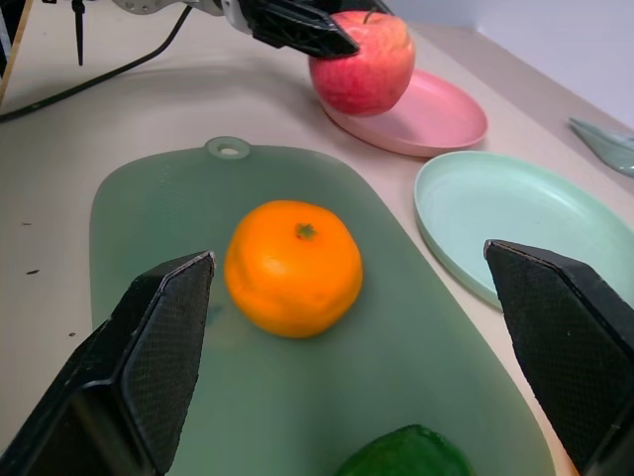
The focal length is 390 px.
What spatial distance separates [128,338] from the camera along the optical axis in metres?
0.061

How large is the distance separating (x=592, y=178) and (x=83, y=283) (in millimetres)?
501

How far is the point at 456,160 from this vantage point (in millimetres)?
376

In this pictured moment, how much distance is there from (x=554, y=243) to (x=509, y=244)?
28.3 centimetres

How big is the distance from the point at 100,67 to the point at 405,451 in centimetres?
42.6

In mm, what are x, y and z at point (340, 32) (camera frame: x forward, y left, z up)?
(265, -19, 140)

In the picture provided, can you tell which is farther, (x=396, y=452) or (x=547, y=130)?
(x=547, y=130)

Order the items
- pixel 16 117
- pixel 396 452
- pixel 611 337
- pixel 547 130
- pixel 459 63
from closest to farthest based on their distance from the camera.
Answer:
pixel 611 337
pixel 396 452
pixel 16 117
pixel 547 130
pixel 459 63

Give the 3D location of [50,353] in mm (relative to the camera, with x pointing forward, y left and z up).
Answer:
(190, 130, -58)

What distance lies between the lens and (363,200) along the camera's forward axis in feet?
1.047

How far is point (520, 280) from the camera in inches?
3.37

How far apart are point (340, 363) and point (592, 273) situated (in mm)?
160

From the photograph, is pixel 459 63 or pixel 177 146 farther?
pixel 459 63

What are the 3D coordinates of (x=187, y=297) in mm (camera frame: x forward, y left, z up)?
(82, 26, -13)

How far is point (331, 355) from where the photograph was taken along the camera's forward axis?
0.711 feet

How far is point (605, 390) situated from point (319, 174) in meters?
0.283

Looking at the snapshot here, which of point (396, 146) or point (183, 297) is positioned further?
point (396, 146)

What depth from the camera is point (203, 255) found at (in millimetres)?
94

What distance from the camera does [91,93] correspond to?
1.155 feet

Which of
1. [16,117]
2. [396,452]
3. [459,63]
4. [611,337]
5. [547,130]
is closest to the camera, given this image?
[611,337]

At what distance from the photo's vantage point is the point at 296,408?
0.193 metres

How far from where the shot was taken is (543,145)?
1.534 feet

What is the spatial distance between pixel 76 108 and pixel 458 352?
35.6 centimetres
